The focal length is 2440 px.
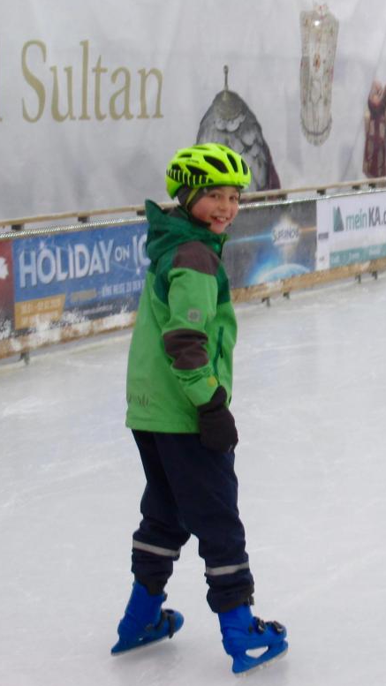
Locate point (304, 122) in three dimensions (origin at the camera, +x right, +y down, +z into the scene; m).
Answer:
(0.93, -1.84, 20.28)

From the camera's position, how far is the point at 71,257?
14.3 meters

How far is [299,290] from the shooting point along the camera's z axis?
1914 cm

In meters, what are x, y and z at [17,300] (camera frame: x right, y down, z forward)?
(-0.98, -0.24, 13.54)

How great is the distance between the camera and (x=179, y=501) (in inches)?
214

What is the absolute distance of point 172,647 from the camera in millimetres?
6015

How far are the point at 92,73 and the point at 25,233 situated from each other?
2.26 metres

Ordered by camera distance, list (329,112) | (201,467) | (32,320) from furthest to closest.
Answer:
(329,112)
(32,320)
(201,467)

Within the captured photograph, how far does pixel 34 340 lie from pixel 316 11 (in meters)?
7.14

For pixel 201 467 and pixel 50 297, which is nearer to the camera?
pixel 201 467

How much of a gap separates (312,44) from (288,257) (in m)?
2.69

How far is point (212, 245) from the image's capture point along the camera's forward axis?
5.41m

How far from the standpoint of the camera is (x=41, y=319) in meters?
13.9

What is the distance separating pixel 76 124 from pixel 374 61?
7.21m

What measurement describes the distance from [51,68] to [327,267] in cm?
484

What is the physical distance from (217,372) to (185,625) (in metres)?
1.08

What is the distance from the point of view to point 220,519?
5429 mm

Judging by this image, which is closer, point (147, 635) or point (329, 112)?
point (147, 635)

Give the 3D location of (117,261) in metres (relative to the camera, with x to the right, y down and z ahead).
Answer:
(-0.46, -0.50, 15.07)

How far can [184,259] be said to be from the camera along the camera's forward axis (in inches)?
205

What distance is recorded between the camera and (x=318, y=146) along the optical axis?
67.9 ft

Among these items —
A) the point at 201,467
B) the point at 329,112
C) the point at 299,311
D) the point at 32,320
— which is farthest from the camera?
the point at 329,112

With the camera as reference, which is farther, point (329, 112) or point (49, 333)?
point (329, 112)
